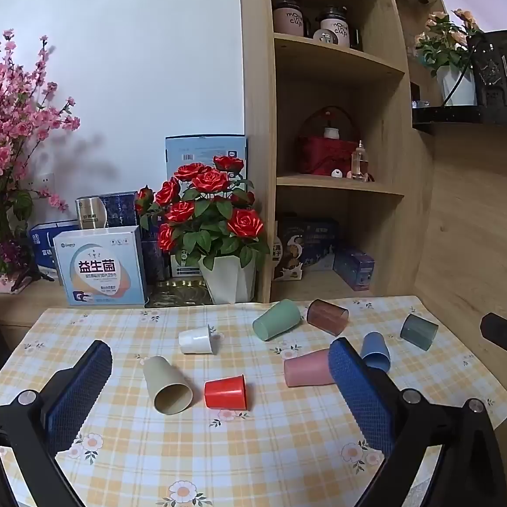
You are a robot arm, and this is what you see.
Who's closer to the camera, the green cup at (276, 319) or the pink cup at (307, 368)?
the pink cup

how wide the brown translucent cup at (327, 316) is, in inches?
2.9 inches

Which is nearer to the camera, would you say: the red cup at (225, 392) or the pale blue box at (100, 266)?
the red cup

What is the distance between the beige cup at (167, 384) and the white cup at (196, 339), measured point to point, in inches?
6.1 inches

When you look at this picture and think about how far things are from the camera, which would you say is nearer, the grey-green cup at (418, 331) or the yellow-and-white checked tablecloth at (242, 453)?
the yellow-and-white checked tablecloth

